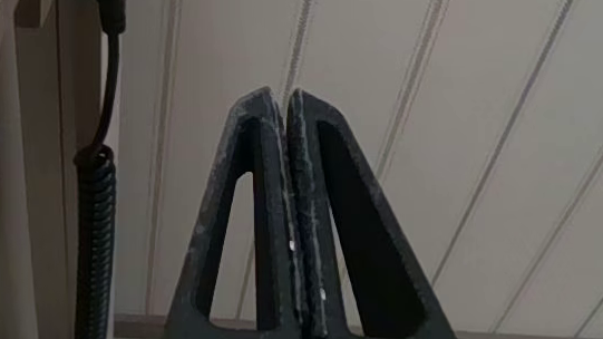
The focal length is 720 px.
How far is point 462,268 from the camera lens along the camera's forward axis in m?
0.897

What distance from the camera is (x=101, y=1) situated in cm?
36.1

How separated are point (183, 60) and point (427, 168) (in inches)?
11.26

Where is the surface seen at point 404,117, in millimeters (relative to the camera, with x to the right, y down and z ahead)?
(98, -53, 721)

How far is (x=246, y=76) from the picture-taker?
0.673 m

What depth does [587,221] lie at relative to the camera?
0.850m

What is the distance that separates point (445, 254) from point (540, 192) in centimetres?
13.3

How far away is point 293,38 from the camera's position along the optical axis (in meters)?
0.647

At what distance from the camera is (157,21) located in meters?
0.620

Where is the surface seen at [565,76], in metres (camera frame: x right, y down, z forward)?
(0.245, -0.089, 0.700)

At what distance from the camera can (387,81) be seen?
68.8 cm

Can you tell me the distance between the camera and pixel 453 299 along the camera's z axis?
94.7 centimetres

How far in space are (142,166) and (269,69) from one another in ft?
0.586

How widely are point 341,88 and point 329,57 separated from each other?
0.040 metres

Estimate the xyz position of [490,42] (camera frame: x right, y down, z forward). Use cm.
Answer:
(16.9, -11.6, 66.6)

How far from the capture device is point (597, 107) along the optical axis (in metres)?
0.730
